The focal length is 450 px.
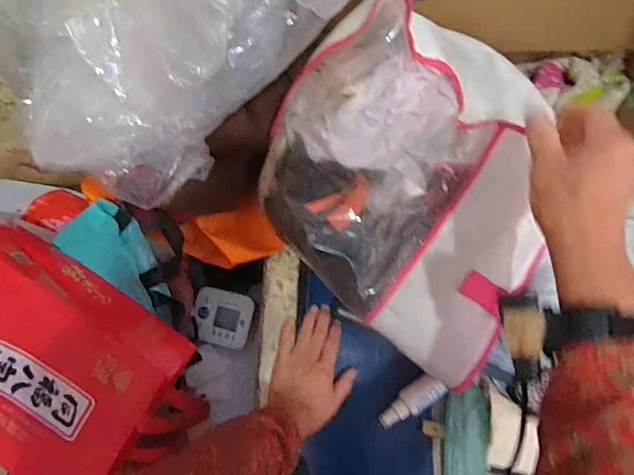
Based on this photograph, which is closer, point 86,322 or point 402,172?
point 402,172

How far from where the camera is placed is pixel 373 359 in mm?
689

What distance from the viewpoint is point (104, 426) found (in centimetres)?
63.3

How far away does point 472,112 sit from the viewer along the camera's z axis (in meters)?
0.58

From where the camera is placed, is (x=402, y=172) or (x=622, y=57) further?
(x=622, y=57)

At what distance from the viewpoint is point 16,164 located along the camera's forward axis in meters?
0.79

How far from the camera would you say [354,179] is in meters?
0.53

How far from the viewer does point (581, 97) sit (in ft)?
2.36

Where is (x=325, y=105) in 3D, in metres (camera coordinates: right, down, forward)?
(0.009, -0.151, 0.513)

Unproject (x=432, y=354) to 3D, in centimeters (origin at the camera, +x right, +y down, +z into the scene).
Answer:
(13.8, 14.1, 56.6)

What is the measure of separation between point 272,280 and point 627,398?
1.594ft

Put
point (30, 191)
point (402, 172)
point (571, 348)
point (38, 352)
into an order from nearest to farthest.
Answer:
point (571, 348) → point (402, 172) → point (38, 352) → point (30, 191)

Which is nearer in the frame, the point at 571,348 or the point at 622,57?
the point at 571,348

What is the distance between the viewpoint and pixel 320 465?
25.28 inches

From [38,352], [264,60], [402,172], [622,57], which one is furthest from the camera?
[622,57]

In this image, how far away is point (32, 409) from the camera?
2.115 ft

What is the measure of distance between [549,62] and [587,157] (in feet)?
1.53

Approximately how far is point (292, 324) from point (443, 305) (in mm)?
233

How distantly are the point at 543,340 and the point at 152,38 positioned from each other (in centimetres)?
43.3

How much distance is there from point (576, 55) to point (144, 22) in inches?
25.81

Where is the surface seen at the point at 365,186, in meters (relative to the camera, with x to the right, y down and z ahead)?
(0.056, -0.062, 0.547)

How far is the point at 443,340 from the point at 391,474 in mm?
219

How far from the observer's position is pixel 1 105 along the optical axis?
0.61m
